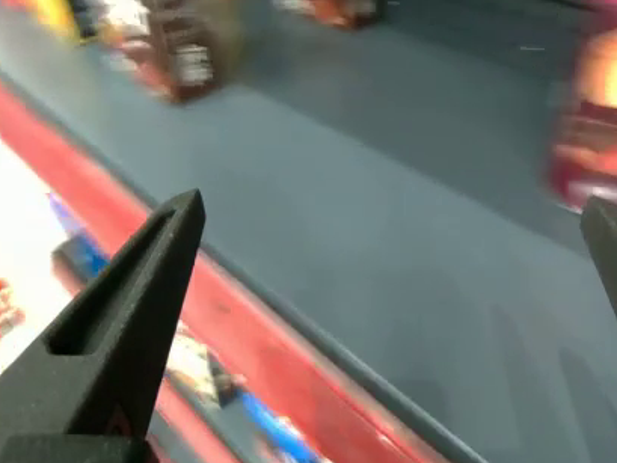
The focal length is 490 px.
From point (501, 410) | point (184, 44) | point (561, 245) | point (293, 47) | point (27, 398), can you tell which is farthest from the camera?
point (293, 47)

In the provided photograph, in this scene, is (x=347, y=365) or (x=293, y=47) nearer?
(x=347, y=365)

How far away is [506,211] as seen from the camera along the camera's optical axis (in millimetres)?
284

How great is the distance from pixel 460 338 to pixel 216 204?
0.530ft

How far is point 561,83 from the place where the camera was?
0.371m

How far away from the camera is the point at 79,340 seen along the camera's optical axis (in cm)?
8.8

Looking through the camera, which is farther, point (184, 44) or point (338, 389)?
point (184, 44)

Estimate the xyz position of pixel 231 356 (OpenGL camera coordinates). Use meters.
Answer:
(-0.041, -0.067, -0.271)

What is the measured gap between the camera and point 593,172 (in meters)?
0.271

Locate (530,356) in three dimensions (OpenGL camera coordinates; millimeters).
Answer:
(103, -58, -222)

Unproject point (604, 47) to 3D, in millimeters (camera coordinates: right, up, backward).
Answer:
(154, 96, -243)

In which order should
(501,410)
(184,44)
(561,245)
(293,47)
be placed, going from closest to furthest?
(501,410) < (561,245) < (184,44) < (293,47)

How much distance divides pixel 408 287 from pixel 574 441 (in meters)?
0.100

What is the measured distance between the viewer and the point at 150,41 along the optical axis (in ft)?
1.170

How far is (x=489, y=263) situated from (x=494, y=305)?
0.089 ft

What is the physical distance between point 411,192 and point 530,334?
11.1cm

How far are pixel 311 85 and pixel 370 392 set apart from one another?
256 millimetres

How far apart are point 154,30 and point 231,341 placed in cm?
21.7

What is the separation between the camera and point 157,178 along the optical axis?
32.4cm

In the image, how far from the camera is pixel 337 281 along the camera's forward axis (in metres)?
0.258

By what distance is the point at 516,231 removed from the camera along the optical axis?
0.273m

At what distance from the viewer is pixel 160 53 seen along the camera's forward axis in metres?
0.356

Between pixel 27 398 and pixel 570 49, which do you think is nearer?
pixel 27 398
